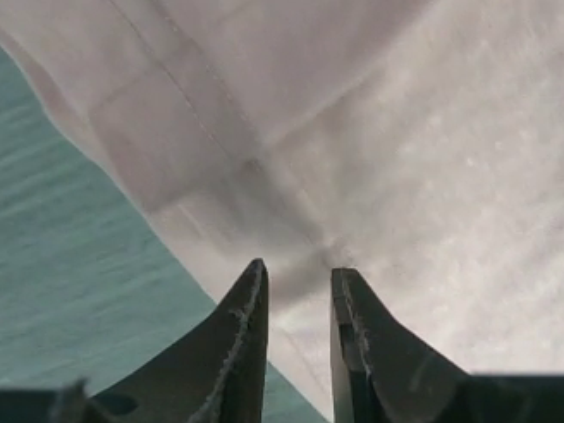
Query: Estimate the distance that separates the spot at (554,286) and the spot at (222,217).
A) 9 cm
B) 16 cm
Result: A) 9 cm
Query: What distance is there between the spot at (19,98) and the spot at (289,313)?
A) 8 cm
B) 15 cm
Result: A) 8 cm
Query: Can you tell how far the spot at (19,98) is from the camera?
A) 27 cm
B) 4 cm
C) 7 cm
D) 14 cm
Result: D) 14 cm
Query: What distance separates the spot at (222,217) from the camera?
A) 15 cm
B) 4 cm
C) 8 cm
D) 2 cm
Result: A) 15 cm
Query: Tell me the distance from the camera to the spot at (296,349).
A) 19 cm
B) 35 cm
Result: A) 19 cm
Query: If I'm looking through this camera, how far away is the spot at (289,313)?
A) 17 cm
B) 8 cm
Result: A) 17 cm
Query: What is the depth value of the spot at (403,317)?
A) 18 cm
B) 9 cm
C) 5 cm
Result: A) 18 cm
